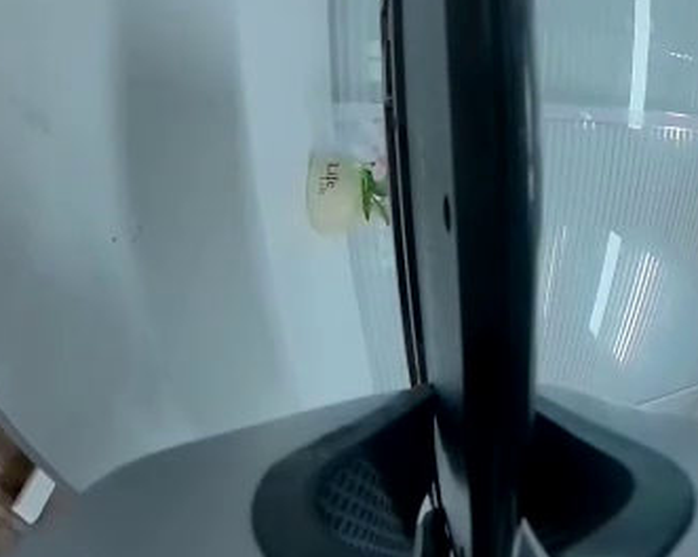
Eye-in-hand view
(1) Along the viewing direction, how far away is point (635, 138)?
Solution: 0.430 m
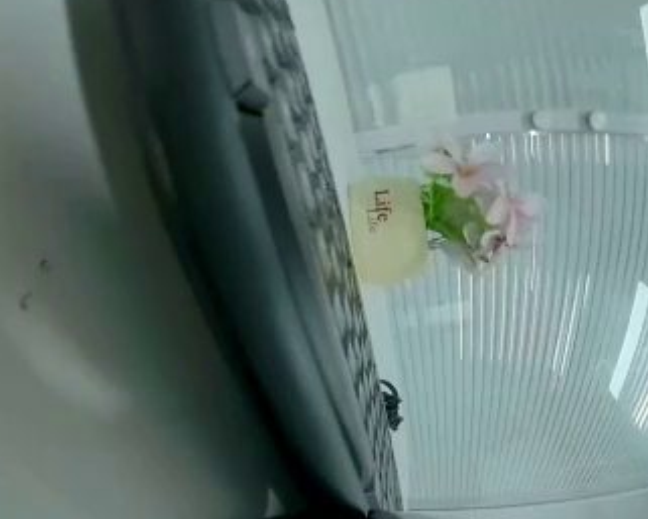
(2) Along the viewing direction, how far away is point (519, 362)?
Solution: 0.562 m
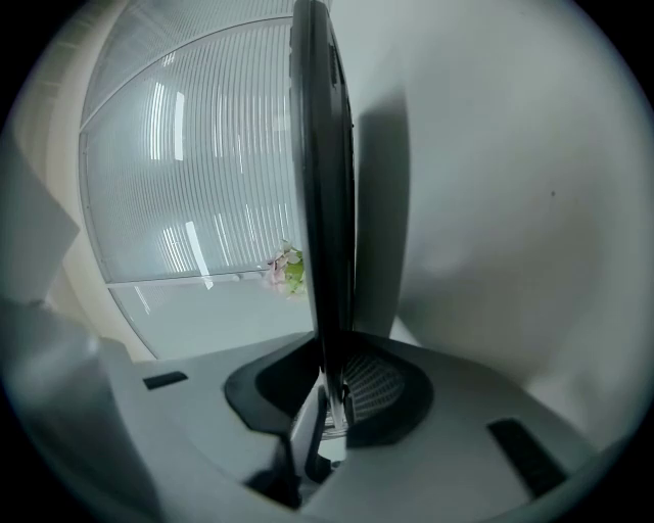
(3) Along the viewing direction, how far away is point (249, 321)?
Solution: 0.663 m
